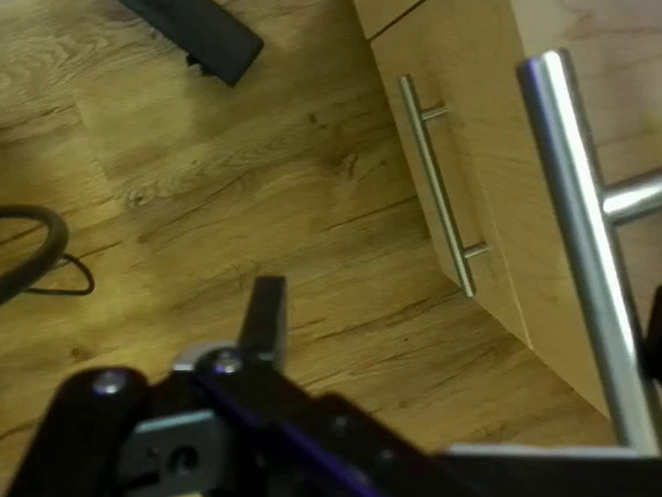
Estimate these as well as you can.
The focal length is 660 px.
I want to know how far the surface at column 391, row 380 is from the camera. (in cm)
104.9 cm
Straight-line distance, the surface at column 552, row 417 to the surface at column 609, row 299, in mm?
1023 mm
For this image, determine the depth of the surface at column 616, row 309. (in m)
0.146 m
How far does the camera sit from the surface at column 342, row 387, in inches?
41.0 in
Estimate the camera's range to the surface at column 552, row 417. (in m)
1.085 m
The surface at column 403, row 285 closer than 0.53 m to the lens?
no
